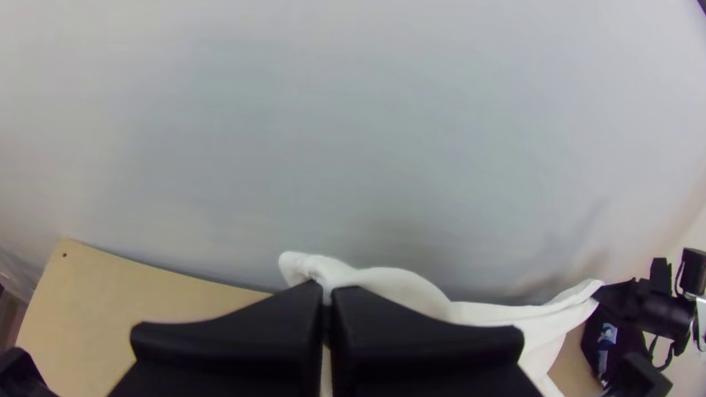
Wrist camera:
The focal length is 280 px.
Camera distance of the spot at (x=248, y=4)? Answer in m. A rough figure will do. 0.15 m
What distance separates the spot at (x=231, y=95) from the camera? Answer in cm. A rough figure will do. 19 cm
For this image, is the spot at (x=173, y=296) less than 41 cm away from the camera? yes
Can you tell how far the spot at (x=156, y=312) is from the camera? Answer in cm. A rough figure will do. 25 cm
